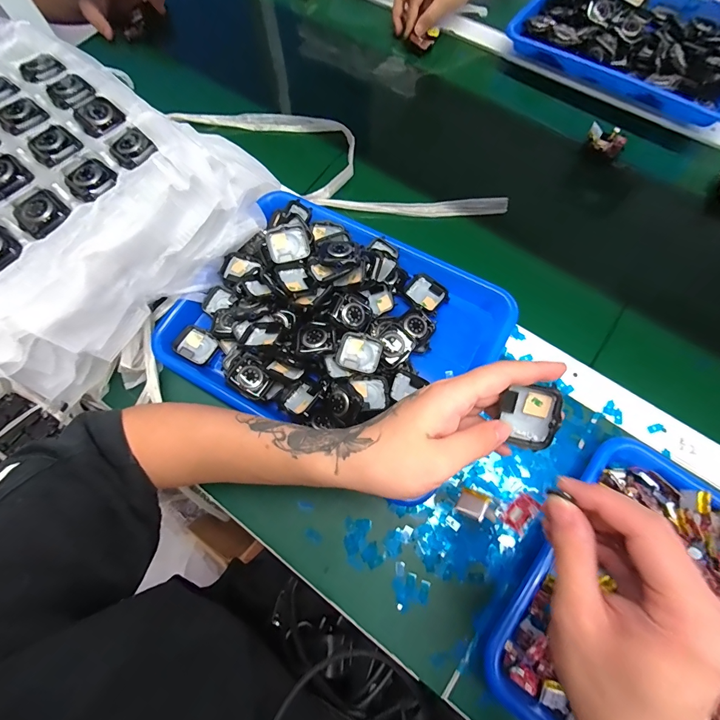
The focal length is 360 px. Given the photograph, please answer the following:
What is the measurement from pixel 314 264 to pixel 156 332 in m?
0.186

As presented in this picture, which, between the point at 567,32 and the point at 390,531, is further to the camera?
the point at 567,32

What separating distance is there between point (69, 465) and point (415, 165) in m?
2.514

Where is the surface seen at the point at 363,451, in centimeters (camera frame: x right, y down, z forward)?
(0.2, 5.7, 22.3)

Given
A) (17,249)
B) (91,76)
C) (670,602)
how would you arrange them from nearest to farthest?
(670,602), (17,249), (91,76)

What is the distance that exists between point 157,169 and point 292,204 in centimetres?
14.9

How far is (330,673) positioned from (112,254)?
454mm

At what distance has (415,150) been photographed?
2255 millimetres

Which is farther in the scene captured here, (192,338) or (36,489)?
(192,338)

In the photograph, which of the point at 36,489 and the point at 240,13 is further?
the point at 240,13

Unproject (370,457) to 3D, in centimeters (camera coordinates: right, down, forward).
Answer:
(0.6, 6.0, 22.1)

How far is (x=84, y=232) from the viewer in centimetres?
31.0

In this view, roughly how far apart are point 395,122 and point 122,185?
2.242 m

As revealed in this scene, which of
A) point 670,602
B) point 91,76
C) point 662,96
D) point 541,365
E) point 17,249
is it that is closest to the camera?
point 670,602

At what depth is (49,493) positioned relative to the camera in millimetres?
245

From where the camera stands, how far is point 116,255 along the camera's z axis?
32.6 cm

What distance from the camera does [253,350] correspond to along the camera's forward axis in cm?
35.7

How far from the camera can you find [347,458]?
0.227 m

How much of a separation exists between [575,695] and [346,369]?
268mm

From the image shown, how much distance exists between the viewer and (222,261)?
0.409 m

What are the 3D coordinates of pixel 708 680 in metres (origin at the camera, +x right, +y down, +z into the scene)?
(0.142, 0.130, 0.146)

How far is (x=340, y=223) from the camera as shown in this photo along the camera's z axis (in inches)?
16.57

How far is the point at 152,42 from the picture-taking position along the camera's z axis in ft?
1.974
